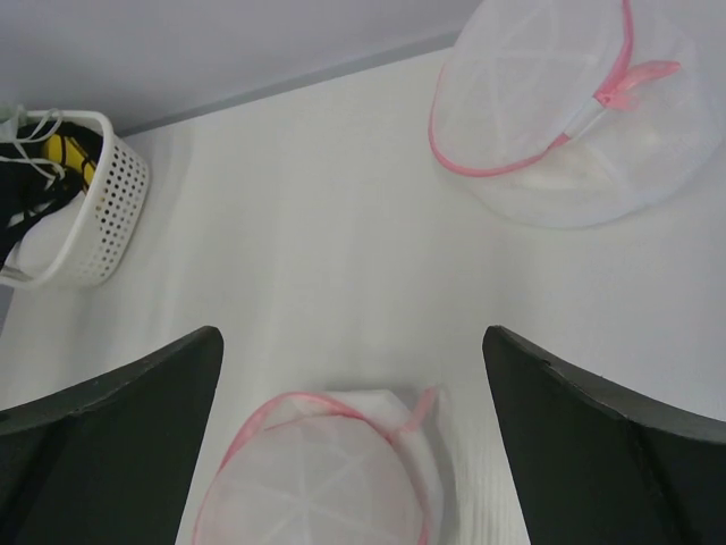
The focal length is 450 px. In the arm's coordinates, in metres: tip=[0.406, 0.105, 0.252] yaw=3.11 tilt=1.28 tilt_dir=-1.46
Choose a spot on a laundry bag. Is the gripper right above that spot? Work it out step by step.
Laundry bag: pixel (331, 468)
Spot straight below the gripper: (486, 401)
Error right in the picture ≈ -0.104 m
Error up in the picture ≈ -0.048 m
Picture right, in the arm's axes = (cos(yaw), sin(yaw)) = (cos(3.11), sin(3.11)) = (-1.000, 0.032)
Picture up, in the arm's axes = (-sin(yaw), cos(yaw)) = (-0.032, -1.000)
Move = error right · picture right + error up · picture up = -0.104 · (-1.000, 0.032) + (-0.048) · (-0.032, -1.000) = (0.106, 0.045) m
New position = tip + move = (0.406, 0.105) + (0.106, 0.045) = (0.512, 0.150) m
Distance to move = √(0.106² + 0.045²) = 0.115 m
Lined up (within 0.02 m)? 0.115 ≥ 0.02, so no
